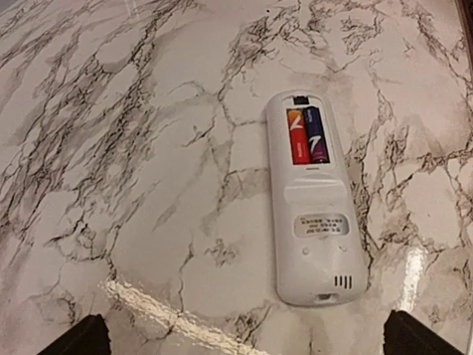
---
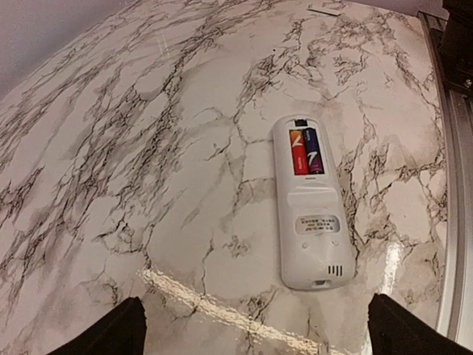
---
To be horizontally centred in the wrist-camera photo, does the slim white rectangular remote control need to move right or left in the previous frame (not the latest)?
left
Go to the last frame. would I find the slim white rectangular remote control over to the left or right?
right
